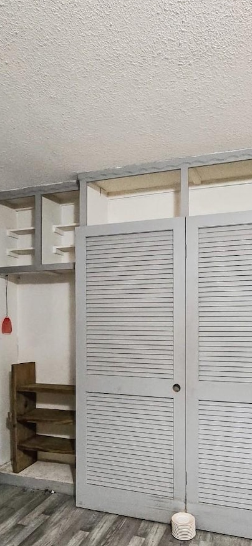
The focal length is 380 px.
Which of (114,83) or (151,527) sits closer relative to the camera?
(114,83)

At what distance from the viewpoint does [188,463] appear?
7.63ft

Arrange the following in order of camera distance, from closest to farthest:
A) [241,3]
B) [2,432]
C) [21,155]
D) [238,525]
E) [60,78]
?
[241,3], [60,78], [238,525], [21,155], [2,432]

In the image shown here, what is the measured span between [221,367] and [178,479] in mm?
792

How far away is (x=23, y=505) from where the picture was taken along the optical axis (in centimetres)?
263

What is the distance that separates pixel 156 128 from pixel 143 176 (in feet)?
1.86

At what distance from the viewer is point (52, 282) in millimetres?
3402

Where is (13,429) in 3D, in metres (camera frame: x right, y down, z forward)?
(-0.92, 1.29, 3.05)

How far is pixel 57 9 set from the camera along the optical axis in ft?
4.75

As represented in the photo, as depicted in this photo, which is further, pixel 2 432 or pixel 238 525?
pixel 2 432

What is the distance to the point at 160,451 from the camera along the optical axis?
2.40 m

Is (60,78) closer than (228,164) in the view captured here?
Yes

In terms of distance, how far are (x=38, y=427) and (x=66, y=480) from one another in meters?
0.60

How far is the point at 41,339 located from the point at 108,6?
8.34 ft

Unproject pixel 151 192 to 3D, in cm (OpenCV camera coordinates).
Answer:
(19, -58, 292)

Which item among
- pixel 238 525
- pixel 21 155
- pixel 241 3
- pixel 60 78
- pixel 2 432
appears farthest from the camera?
pixel 2 432

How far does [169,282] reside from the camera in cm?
252

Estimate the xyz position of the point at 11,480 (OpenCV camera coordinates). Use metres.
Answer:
(-0.94, 1.70, 2.98)

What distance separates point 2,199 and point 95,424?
1.96 meters

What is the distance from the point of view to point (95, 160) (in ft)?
8.83

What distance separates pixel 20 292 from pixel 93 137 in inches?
66.6

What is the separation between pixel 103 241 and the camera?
275cm

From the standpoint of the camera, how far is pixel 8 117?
2158 millimetres
